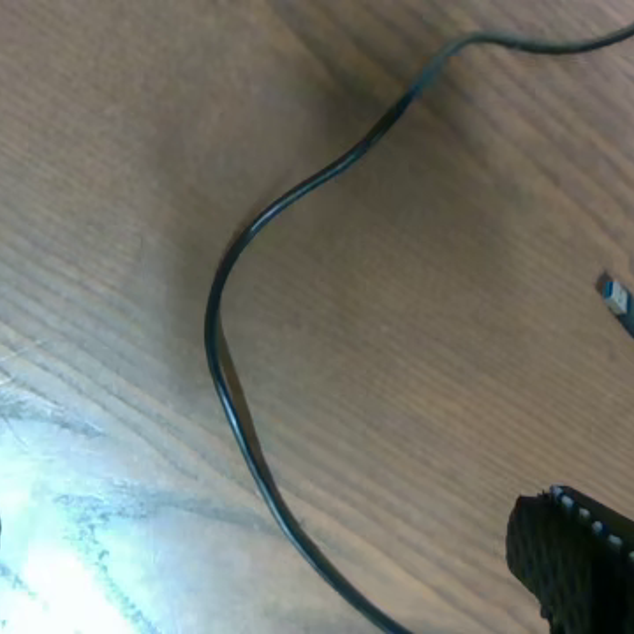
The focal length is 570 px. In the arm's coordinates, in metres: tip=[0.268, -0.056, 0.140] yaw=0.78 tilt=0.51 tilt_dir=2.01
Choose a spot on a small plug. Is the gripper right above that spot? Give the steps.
Small plug: at (631, 314)
Going straight down, the gripper lands at: (188, 405)
Offset right in the picture ~ 0.214 m
Offset up in the picture ~ 0.041 m
Picture right, in the arm's axes = (cos(yaw), sin(yaw)) = (cos(0.78), sin(0.78)) = (0.711, 0.703)
Picture up, in the arm's axes = (-sin(yaw), cos(yaw)) = (-0.703, 0.711)
Move = offset right * picture right + offset up * picture up = 0.214 * (0.711, 0.703) + 0.041 * (-0.703, 0.711) = (0.123, 0.180) m
Goal = tip + move = (0.268, -0.056) + (0.123, 0.180) = (0.391, 0.124) m
Length of the move = sqrt(0.123**2 + 0.180**2) = 0.218 m
Lined up (within 0.02 m)? 0.218 >= 0.02, so no
